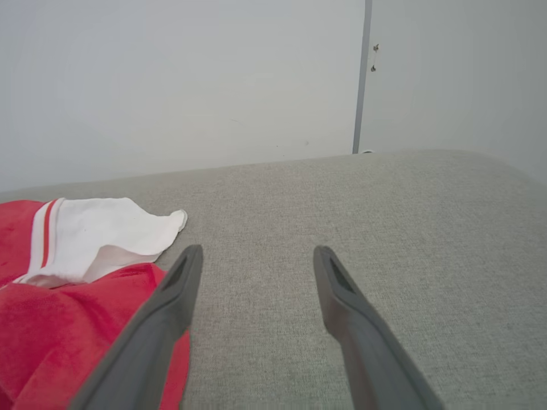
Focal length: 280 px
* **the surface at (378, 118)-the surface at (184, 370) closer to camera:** The surface at (184, 370).
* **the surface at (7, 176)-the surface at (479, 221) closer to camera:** The surface at (479, 221).
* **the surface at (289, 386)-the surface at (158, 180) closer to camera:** The surface at (289, 386).
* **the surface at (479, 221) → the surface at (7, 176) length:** 0.84 m.
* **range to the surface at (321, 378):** 0.15 m.
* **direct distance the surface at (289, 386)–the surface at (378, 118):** 0.62 m.
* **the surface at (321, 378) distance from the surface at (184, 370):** 0.08 m.
